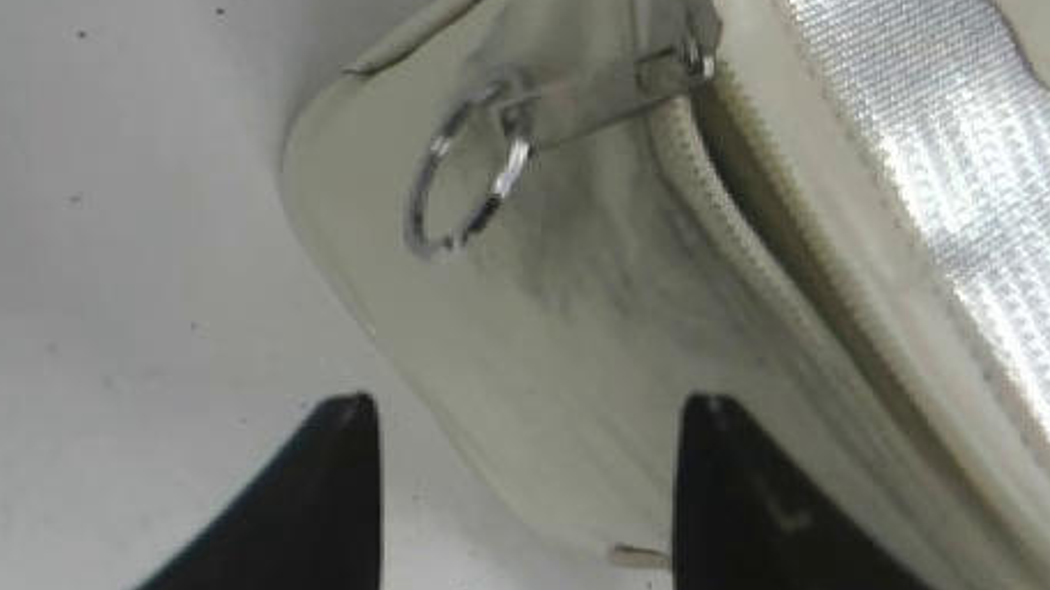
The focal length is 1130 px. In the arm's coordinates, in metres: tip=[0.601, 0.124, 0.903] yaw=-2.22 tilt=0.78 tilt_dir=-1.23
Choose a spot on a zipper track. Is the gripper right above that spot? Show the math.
Zipper track: at (751, 206)
Going straight down, the gripper lands at: (206, 487)
Gap right in the image ≈ 0.032 m
Gap up in the image ≈ 0.036 m
Image right, in the arm's axes = (cos(yaw), sin(yaw)) = (cos(-2.22), sin(-2.22)) = (-0.605, -0.797)
Image up, in the arm's axes = (-sin(yaw), cos(yaw)) = (0.797, -0.605)
Move = gap right × image right + gap up × image up = 0.032 × (-0.605, -0.797) + 0.036 × (0.797, -0.605) = (0.009, -0.047) m
New position = tip + move = (0.601, 0.124) + (0.009, -0.047) = (0.610, 0.077) m
Distance to move = √(0.009² + (-0.047)²) = 0.048 m
Lined up (within 0.02 m)? 0.048 ≥ 0.02, so no
